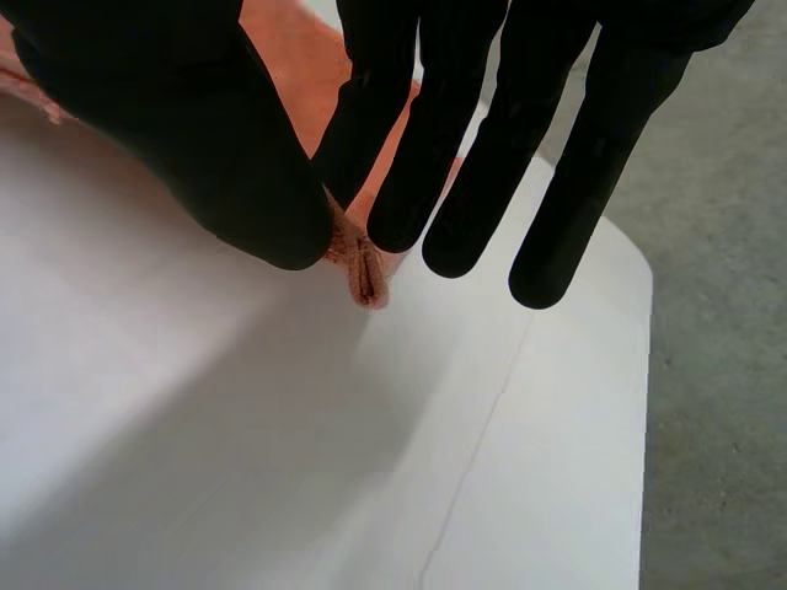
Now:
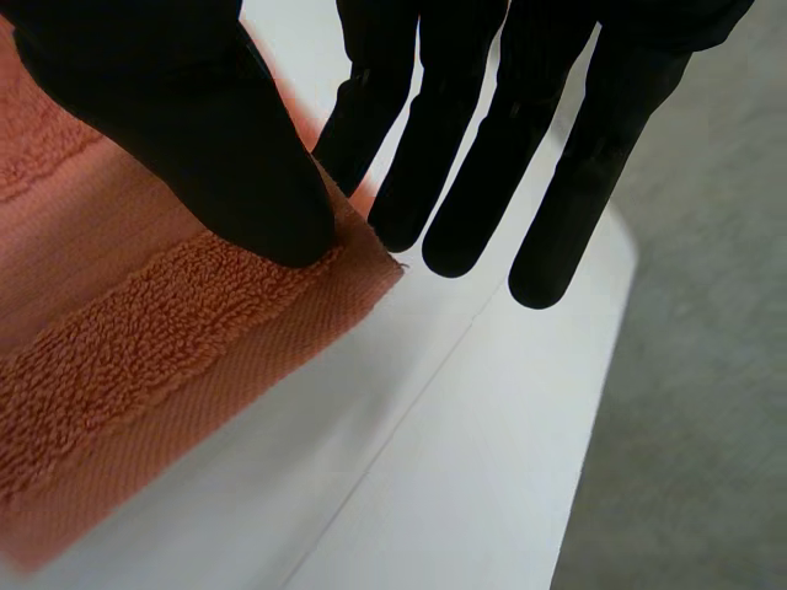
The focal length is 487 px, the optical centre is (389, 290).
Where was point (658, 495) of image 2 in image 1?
[715, 508]
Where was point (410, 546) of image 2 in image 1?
out of view
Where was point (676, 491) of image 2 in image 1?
[734, 501]
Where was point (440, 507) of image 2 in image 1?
[520, 559]
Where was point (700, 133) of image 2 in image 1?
[694, 146]
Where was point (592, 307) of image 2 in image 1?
[622, 330]
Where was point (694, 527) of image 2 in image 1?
[760, 538]
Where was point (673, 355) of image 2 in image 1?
[705, 363]
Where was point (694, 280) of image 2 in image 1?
[713, 286]
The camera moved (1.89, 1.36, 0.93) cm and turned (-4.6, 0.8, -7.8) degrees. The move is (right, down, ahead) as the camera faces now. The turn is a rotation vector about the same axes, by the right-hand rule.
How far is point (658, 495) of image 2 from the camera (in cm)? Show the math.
Match in image 1: (715, 508)
Lens distortion: small
Corrected for the turn = (715, 508) rotated by (4.6, -0.8, 7.8) degrees = (666, 500)
Parallax in x = 666 - 658 = 8 px, too small to triangulate
Estimated depth ≈ 81.2 cm
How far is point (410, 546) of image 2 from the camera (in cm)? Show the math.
Match in image 1: out of view, so can't triangulate
Estimated depth ≈ 22.6 cm
